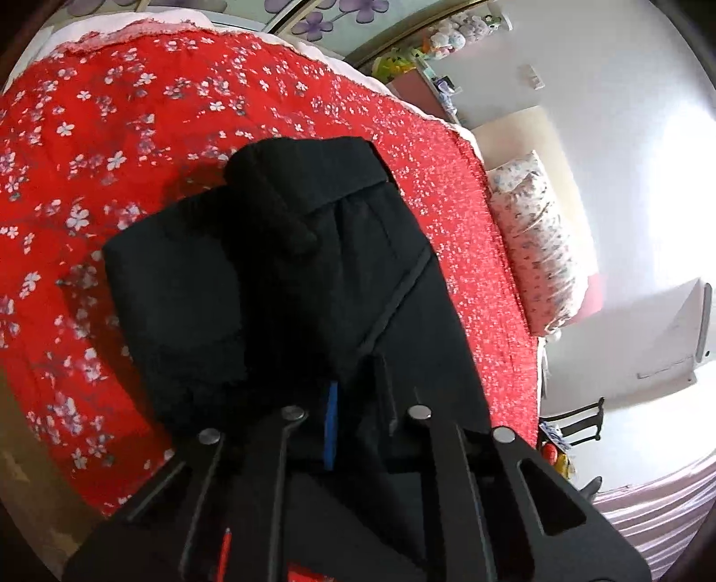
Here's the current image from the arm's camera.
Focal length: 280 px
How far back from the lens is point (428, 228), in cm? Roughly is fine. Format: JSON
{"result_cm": 38}
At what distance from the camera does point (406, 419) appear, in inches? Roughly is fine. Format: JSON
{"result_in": 3}
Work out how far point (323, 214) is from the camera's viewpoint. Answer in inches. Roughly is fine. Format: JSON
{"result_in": 5}
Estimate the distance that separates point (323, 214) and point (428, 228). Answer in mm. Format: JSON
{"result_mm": 283}
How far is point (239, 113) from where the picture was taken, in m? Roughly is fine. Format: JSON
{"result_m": 0.13}
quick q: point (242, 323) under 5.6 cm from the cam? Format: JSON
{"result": false}
